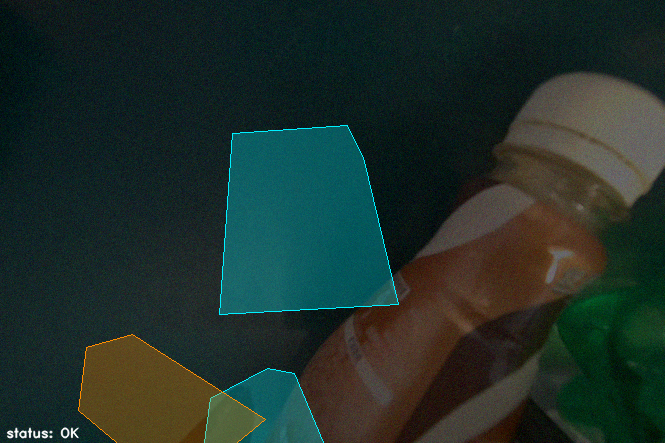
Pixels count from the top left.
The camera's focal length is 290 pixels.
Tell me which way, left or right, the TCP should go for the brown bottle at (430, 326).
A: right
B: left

A

